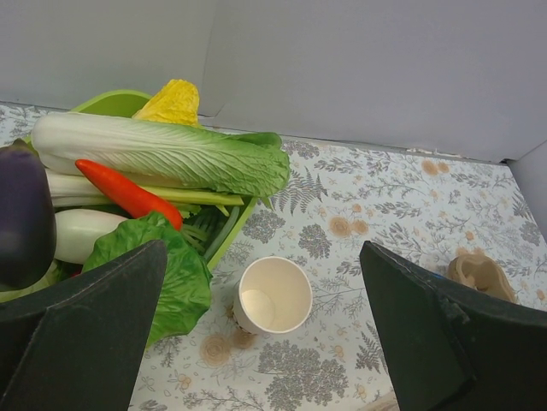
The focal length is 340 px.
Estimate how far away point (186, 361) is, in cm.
42.2
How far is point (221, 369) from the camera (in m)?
0.429
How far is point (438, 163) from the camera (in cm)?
74.2
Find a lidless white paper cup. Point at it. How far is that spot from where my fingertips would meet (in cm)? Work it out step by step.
Where the fingertips would meet: pixel (263, 249), depth ≈ 14.9 cm
Lidless white paper cup: pixel (273, 295), depth ≈ 47.1 cm
Forward = object depth - fingertip depth = 47.1 - 14.9 = 32.2 cm
Right of the fingertips ≈ 1.1 cm
Down from the fingertips ≈ 10.4 cm
Total distance = √(forward² + right² + down²) = √(32.2² + 1.1² + 10.4²) = 33.9 cm
